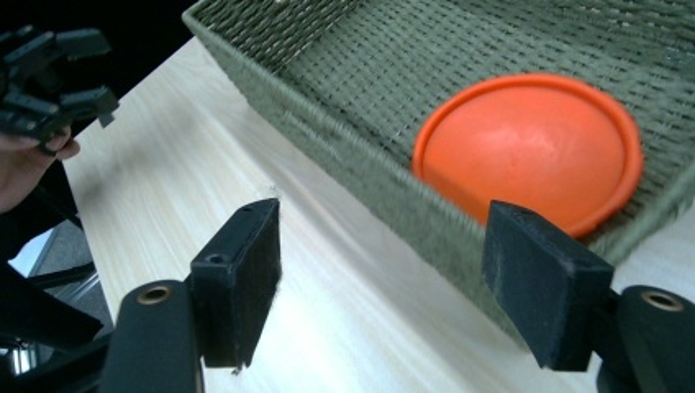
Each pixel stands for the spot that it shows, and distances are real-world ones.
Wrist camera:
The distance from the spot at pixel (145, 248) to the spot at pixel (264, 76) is 25 centimeters.
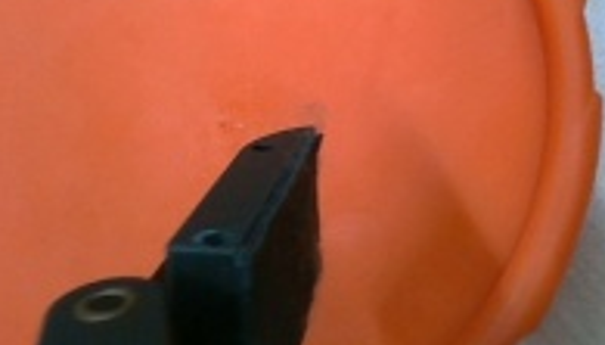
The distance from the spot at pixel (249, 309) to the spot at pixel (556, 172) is 6 centimeters.
